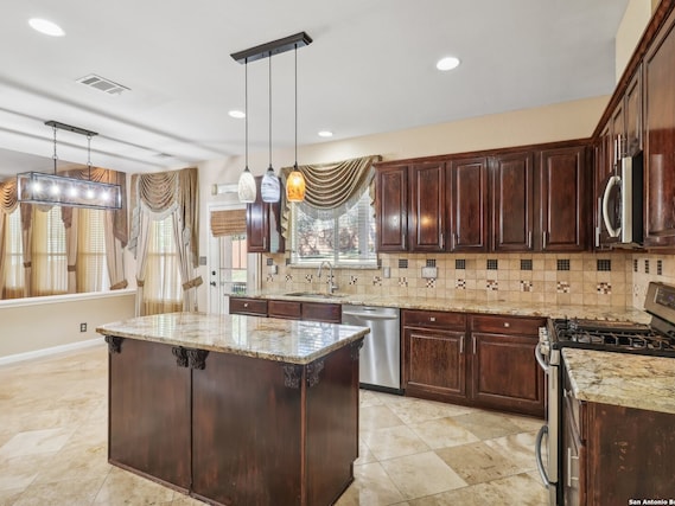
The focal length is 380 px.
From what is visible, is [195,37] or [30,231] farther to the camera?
[30,231]

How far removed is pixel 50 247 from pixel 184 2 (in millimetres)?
6700

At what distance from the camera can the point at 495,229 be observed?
3494 mm

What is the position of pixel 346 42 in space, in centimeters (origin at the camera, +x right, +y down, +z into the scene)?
(7, -141, 253)

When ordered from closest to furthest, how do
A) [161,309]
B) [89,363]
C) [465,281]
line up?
1. [465,281]
2. [89,363]
3. [161,309]

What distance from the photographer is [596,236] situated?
299 centimetres

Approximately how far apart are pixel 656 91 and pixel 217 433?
268 centimetres

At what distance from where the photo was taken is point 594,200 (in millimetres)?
3050

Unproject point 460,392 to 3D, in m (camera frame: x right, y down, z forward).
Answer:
(1.12, 1.26, 3.37)

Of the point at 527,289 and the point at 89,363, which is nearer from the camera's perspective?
the point at 527,289

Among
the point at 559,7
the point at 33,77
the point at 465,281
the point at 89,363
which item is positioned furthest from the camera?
the point at 89,363

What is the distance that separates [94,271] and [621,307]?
25.7ft

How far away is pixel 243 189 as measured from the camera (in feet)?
9.28

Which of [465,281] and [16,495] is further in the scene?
[465,281]

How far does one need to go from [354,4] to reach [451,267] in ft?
8.85

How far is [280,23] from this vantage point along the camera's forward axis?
2.34m

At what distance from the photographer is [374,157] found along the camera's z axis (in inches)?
173

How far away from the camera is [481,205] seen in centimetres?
355

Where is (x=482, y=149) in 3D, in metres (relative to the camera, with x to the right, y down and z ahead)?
(1.50, -1.07, 3.86)

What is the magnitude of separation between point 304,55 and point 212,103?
131 centimetres

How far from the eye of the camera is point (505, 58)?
272 cm

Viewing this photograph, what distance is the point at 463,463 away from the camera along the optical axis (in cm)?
251

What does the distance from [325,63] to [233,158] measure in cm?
310
